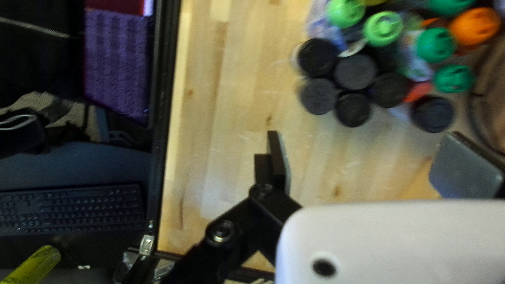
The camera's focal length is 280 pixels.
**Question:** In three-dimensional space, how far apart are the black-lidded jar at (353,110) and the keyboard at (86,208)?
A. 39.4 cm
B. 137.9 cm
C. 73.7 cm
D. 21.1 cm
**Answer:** C

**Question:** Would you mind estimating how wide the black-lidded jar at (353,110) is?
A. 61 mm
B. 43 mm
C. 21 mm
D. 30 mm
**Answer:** B

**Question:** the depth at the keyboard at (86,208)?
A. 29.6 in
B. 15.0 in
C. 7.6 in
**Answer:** A

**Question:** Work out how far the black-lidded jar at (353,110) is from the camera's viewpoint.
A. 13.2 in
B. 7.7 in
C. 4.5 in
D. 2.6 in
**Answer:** A

